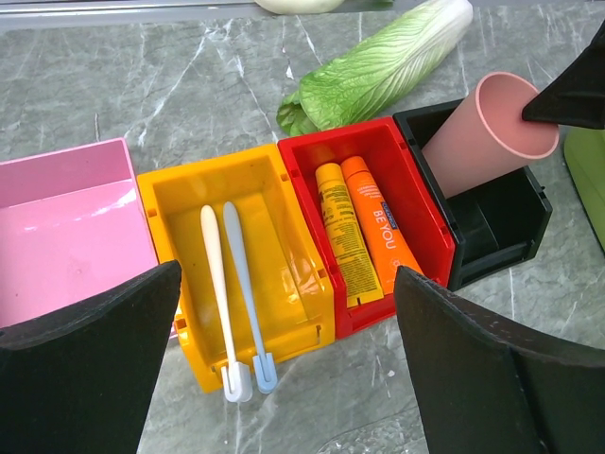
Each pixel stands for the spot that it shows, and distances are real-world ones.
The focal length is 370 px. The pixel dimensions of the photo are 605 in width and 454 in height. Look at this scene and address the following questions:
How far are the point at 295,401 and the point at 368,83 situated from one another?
1.031 ft

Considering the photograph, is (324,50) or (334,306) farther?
(324,50)

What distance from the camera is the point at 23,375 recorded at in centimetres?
6.6

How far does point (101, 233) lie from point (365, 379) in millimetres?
287

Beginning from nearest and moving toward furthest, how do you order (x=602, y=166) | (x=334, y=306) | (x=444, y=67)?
(x=334, y=306) < (x=602, y=166) < (x=444, y=67)

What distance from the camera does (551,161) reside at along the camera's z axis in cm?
48.5

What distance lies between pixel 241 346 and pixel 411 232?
0.193 metres

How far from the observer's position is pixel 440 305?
0.100 metres

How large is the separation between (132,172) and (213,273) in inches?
4.26

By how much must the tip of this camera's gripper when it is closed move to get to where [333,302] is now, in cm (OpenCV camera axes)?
(3.2, 4.2, 15.5)

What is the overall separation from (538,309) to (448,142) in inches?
8.83

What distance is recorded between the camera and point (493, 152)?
312 millimetres

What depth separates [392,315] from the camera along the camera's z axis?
347 mm

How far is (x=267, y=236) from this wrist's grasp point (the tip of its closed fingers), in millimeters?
228

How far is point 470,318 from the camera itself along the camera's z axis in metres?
0.091

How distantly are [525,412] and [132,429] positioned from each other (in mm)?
103

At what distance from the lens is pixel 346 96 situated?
1.182ft

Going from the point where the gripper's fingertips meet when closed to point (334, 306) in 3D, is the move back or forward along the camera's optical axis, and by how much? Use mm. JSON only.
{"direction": "forward", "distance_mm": 158}

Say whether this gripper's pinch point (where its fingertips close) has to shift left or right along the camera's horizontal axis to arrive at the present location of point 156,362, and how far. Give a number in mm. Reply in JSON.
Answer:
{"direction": "left", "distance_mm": 44}

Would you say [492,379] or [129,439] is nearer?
[492,379]

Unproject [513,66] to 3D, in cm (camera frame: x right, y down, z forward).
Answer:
(30.6, -23.4, 52.7)

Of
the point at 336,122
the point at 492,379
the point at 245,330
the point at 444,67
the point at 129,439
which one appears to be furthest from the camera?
the point at 444,67

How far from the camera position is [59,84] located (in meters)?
0.390

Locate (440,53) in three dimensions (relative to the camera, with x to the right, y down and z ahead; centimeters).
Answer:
(16.7, -21.0, 43.8)

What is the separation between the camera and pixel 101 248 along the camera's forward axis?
1.126 ft

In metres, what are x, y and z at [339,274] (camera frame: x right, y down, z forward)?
(0.031, 0.037, 0.301)

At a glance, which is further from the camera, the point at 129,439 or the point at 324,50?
the point at 324,50
